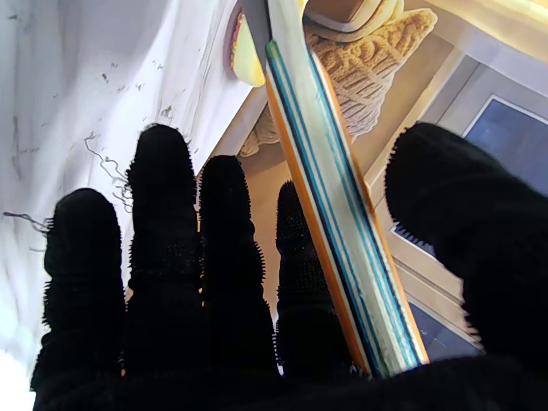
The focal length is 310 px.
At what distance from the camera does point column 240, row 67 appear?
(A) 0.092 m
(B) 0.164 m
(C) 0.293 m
(C) 0.293 m
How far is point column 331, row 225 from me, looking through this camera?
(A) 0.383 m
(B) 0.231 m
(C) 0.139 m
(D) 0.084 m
(D) 0.084 m
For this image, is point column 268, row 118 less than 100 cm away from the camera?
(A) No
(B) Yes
(B) Yes
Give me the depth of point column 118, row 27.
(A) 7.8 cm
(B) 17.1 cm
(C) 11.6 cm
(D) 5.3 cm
(B) 17.1 cm
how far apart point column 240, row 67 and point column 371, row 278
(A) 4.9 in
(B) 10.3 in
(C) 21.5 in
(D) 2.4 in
(B) 10.3 in
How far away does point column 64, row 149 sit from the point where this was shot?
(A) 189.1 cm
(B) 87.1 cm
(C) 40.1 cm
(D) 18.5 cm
(D) 18.5 cm
